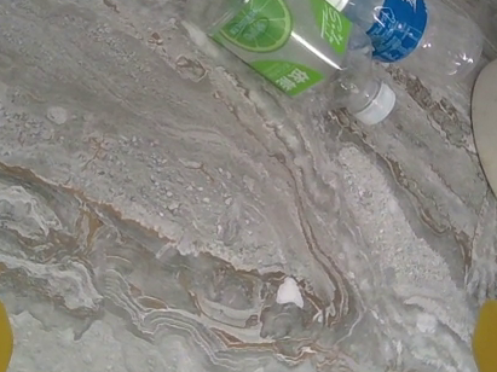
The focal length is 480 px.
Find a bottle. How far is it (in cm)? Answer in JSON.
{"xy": [250, 4], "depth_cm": 28.1}
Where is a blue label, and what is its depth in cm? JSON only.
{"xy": [396, 33], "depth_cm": 36.0}
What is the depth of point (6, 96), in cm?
24.7
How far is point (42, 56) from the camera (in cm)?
26.3
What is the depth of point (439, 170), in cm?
42.5
